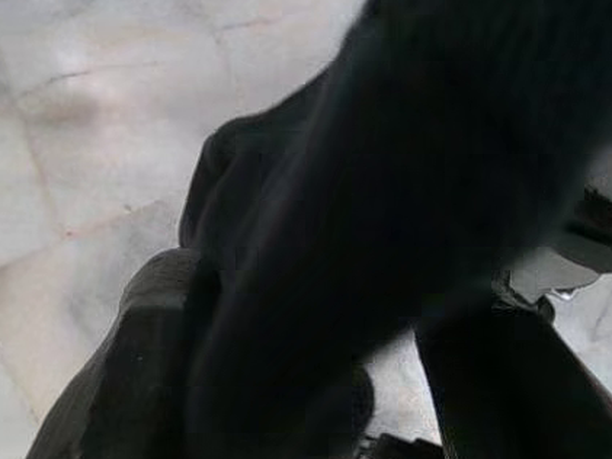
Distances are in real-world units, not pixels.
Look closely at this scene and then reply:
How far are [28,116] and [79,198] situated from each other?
0.135 metres

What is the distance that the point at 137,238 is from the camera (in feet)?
2.447

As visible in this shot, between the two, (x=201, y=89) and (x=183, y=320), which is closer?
(x=183, y=320)

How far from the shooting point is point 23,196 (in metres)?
0.736

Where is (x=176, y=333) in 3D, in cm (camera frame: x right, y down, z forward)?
(-1.5, 1.2, 6.8)

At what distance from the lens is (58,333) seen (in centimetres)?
70.7

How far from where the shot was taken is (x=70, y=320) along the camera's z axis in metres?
0.712

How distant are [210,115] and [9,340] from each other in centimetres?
38.7

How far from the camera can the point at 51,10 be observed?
0.800 metres

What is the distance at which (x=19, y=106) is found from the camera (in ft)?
2.502

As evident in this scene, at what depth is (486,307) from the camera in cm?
8.1

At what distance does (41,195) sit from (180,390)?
0.755 meters

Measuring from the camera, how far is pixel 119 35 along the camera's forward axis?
807 mm

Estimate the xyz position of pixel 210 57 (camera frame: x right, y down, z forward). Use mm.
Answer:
(-136, -242, 819)

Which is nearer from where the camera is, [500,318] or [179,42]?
[500,318]

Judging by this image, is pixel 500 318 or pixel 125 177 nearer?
pixel 500 318

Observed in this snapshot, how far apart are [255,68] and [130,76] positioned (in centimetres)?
17.4

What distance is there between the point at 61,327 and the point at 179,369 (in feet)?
2.341

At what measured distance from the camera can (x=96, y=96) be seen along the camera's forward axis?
2.565ft

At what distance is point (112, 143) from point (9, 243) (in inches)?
7.25

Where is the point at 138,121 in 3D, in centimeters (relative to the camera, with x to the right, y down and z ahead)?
(-22.7, -14.7, 78.3)
